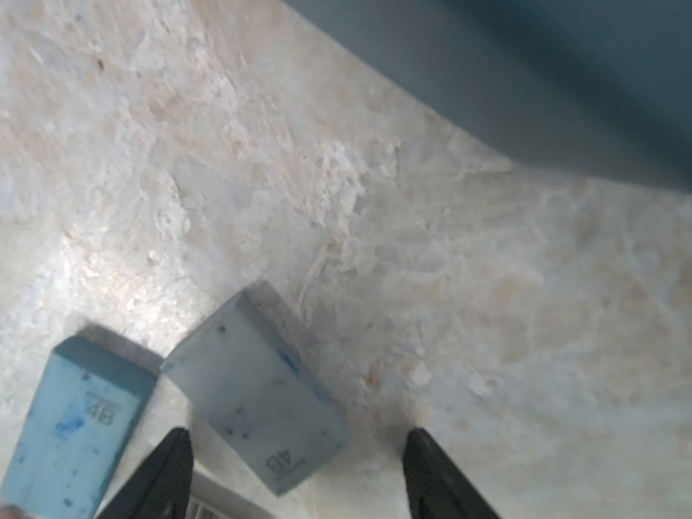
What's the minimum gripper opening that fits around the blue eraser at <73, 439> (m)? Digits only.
0.025
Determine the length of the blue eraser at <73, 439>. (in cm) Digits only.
4.7
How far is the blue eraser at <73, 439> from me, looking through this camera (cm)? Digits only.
9.0
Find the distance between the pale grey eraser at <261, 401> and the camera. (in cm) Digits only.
8.6
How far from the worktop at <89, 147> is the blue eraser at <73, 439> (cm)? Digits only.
6.8
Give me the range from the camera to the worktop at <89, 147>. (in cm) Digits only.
8.5
